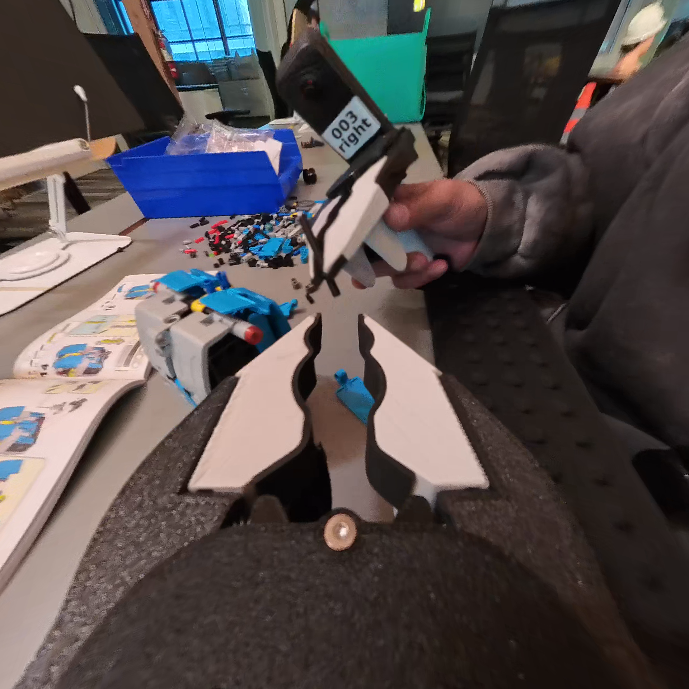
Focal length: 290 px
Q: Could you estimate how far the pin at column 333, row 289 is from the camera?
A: 6.3 inches
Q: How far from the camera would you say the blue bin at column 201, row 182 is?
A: 19.6 inches
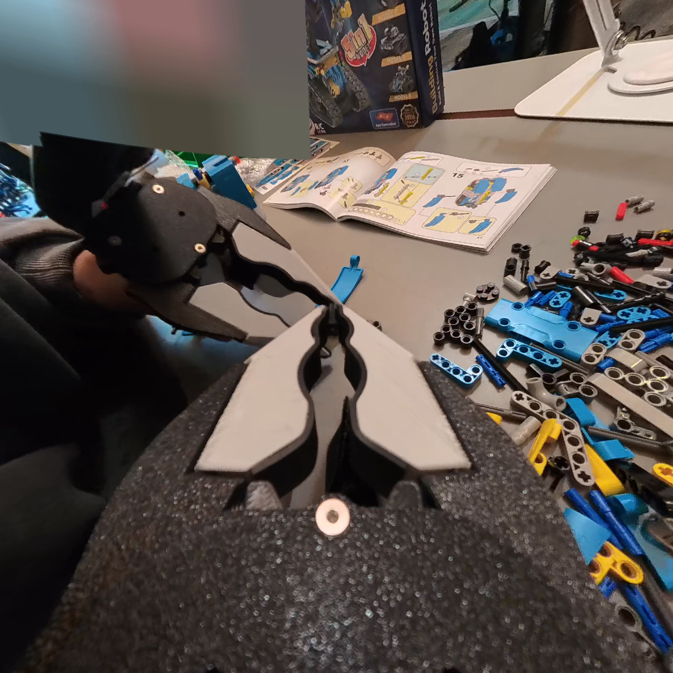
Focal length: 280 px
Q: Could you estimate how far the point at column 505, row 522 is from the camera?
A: 2.1 inches
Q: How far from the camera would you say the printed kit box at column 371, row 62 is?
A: 15.4 inches
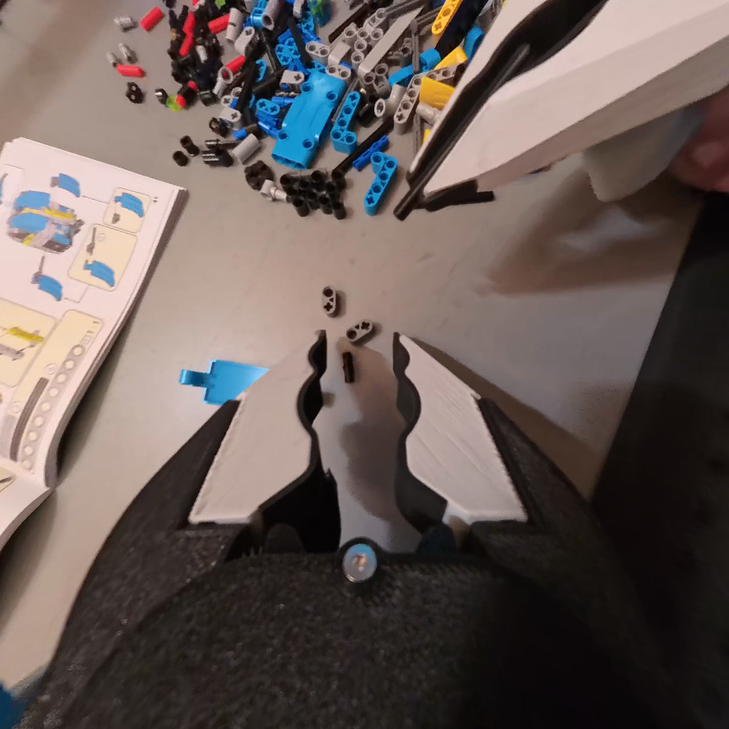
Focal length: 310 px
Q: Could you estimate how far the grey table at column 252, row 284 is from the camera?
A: 6.9 inches
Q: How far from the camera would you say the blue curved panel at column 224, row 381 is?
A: 6.5 inches
